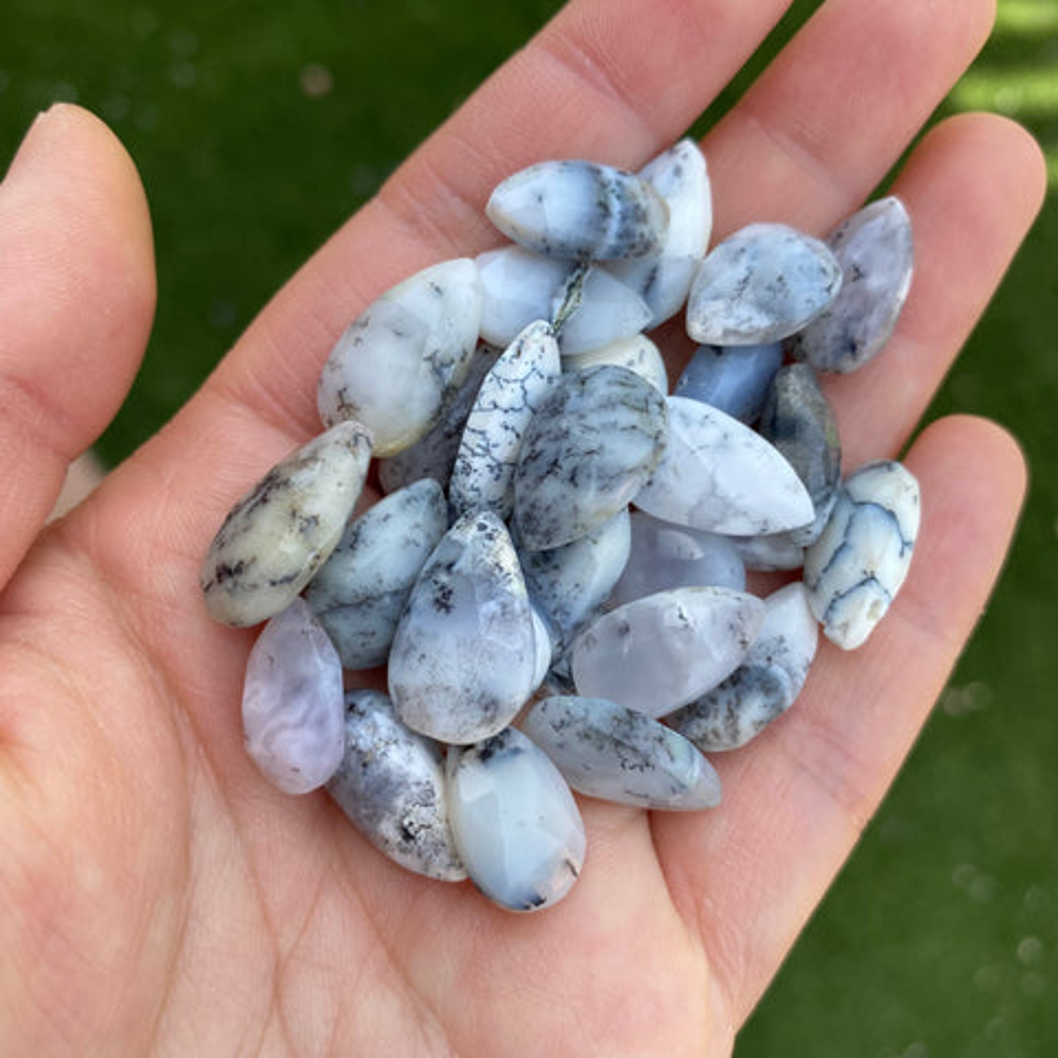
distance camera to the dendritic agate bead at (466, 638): 6.7 in
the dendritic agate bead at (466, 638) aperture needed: 0.5 in
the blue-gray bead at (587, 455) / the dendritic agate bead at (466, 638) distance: 0.8 in
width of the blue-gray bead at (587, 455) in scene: 0.5 in
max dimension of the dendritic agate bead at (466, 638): 0.8 in
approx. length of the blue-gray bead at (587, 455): 0.7 in
